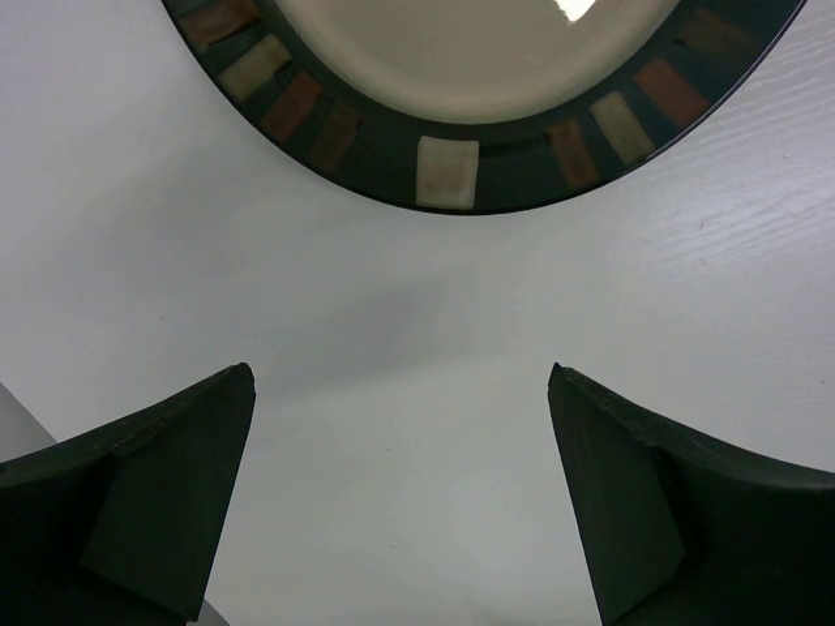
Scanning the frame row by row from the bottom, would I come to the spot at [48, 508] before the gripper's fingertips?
yes
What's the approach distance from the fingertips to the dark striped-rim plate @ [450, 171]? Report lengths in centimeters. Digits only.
8.8
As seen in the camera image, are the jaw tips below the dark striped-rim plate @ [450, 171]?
yes
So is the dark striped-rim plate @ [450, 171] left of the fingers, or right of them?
right
